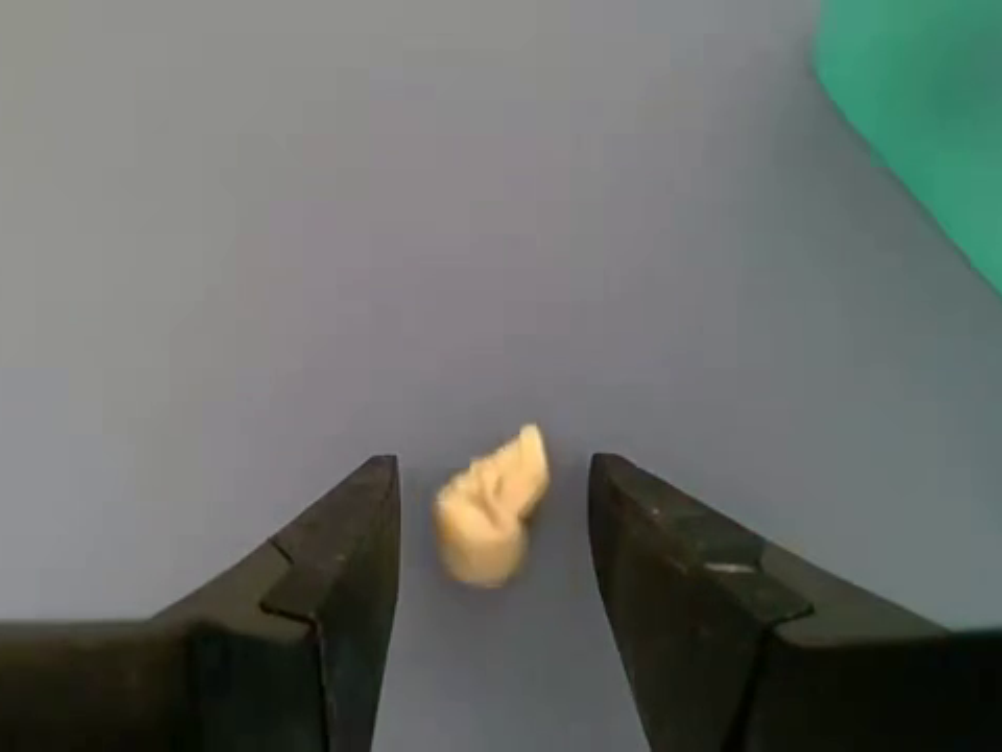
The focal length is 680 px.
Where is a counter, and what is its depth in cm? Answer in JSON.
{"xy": [186, 249], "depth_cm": 12.8}
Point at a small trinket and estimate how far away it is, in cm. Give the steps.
Location: (491, 519)
Endpoints: (461, 580), (508, 442)
Size in the image = √((508 − 461)² + (580 − 442)²) = 146 px
Physical size ≈ 2.3 cm
Distance = focal length × physical size / size in the image = 680 × 2.3 / 146 = 10.7 cm
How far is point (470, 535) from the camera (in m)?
0.10
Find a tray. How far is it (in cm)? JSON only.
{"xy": [992, 145], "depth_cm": 9.9}
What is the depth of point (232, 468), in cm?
12.0
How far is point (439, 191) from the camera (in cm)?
12.6
